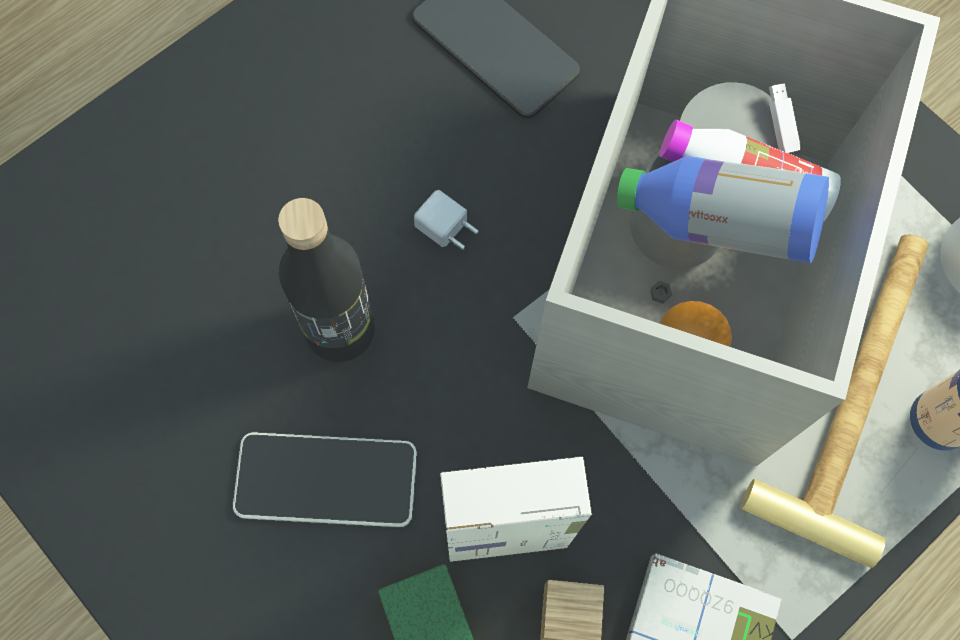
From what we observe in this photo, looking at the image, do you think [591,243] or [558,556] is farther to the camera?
[591,243]

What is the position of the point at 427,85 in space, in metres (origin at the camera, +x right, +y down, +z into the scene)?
(-0.049, -0.218, 1.010)

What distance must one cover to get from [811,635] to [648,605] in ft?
0.447

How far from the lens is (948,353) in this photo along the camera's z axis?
0.931m

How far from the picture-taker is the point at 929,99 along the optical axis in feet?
6.514

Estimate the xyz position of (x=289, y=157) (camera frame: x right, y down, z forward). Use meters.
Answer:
(-0.173, -0.147, 0.984)

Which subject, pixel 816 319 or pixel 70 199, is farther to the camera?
pixel 70 199

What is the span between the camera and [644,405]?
84.8 cm

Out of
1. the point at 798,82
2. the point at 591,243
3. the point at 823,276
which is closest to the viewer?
the point at 823,276

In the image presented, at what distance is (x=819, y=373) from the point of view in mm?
741

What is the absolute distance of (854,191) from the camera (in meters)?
0.828

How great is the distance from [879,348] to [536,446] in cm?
29.7

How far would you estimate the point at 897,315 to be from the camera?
915mm

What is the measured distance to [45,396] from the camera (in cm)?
91.0

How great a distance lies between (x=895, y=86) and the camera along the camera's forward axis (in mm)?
808

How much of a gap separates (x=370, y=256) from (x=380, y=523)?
235 millimetres

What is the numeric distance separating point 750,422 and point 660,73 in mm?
328
